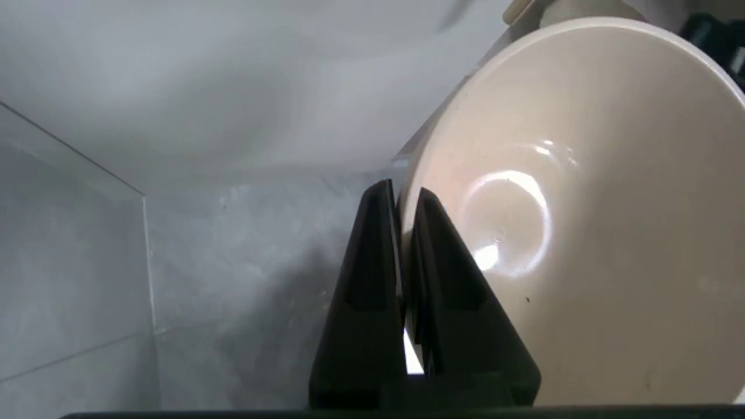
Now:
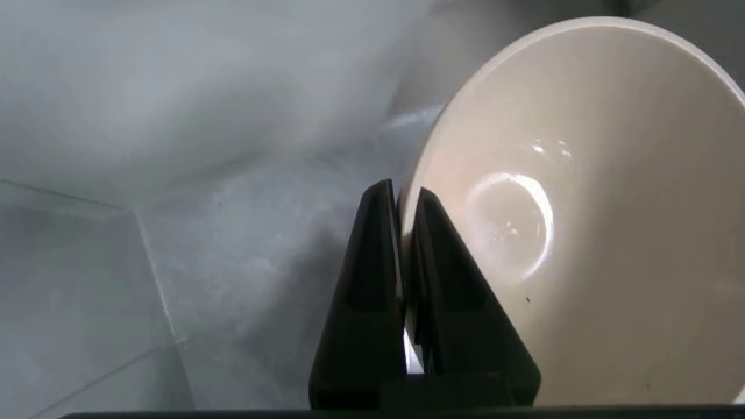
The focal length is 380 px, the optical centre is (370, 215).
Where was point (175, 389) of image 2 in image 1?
[147, 378]
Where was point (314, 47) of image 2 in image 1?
[368, 90]
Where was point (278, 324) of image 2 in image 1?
[258, 330]
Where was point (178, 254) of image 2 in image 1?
[175, 247]
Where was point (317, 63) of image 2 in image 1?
[363, 102]
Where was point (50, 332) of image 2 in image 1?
[65, 294]
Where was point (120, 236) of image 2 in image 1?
[127, 220]
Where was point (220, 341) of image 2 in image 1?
[199, 338]
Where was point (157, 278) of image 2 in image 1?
[150, 267]
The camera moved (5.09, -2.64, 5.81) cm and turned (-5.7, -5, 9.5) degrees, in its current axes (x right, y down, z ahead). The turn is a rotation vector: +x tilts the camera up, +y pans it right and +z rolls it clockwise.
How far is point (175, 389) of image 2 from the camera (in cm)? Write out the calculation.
Match in image 1: (147, 378)
Lens distortion: small
Corrected for the turn = (147, 378) rotated by (5.7, 5, -9.5) degrees = (221, 358)
Shift in x = 221 - 175 = 46 px
Pixels from centre = 221 - 370 = -149 px
Depth = (focal length · move right - pixels from centre · move ahead) / shift = (380 · 5.09 - (-149) · 5.81) / 46 = (1934.2 - (-865.69)) / 46 = 2799.89 / 46 = 60.9 cm
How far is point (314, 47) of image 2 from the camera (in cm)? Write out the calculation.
Match in image 1: (368, 90)
Lens distortion: small
Corrected for the turn = (368, 90) rotated by (5.7, 5, -9.5) degrees = (377, 46)
Shift in x = 377 - 314 = 63 px
Pixels from centre = 377 - 370 = 7 px
Depth = (focal length · move right - pixels from centre · move ahead) / shift = (380 · 5.09 - 7 · 5.81) / 63 = (1934.2 - 40.67) / 63 = 1893.53 / 63 = 30.1 cm
